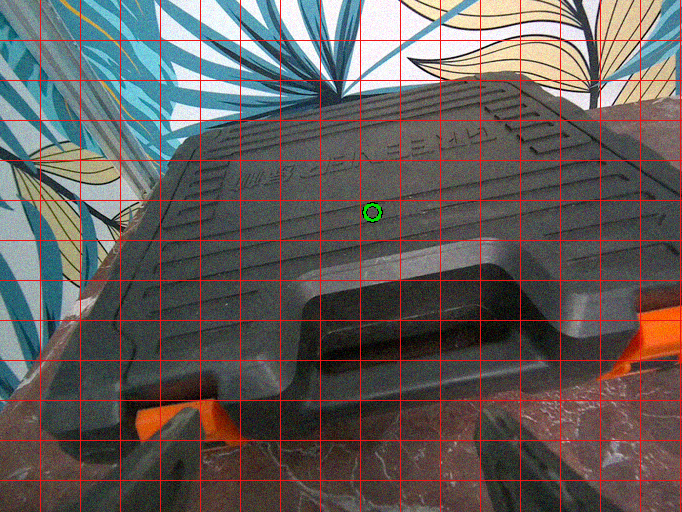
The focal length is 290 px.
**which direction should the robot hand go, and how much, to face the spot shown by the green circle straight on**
right: 2.1 cm, up: 2.9 cm

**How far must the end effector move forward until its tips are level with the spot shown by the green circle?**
11.0 cm

